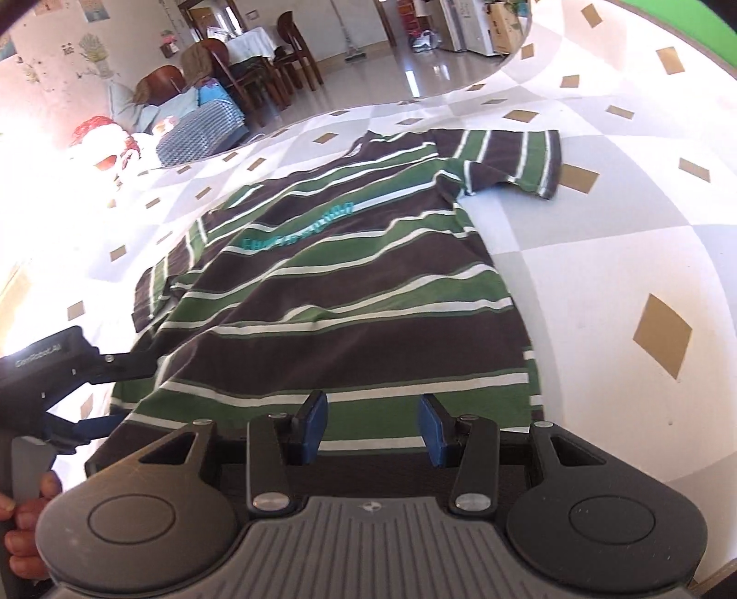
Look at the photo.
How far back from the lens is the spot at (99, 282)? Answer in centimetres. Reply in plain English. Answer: It's roughly 57.8cm from the lens.
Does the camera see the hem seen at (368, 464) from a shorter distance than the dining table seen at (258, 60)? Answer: Yes.
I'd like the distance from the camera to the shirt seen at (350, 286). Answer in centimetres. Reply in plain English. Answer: I'd say 27.1cm.
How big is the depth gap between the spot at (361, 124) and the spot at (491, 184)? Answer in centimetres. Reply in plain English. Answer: It's 35.7cm deeper.
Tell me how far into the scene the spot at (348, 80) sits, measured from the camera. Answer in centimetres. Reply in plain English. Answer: The depth is 250.8cm.
